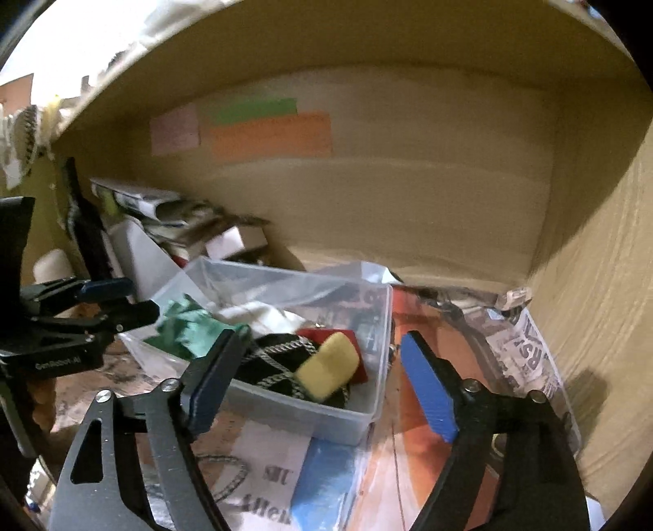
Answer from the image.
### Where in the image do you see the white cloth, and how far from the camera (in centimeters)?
x=253, y=315, 28.7 cm

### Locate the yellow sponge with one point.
x=326, y=367

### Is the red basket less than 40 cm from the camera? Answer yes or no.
No red basket in view.

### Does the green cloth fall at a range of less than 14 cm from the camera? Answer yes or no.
No.

